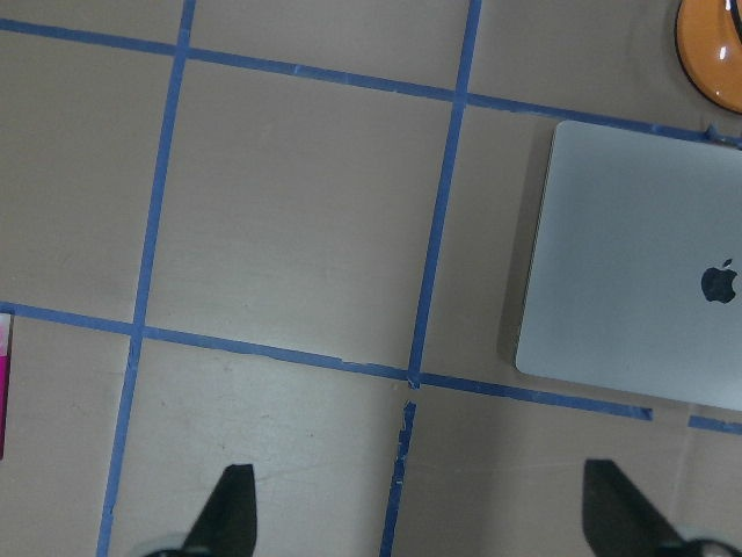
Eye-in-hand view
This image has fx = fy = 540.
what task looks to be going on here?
unclear, maybe approaching items on a taped grid

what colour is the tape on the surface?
blue

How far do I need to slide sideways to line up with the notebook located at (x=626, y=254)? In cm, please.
Right: 19.6 centimetres.

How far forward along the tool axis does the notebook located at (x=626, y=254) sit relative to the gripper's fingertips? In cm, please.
Around 29.8 centimetres.

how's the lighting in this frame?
dim but even, with soft shadows

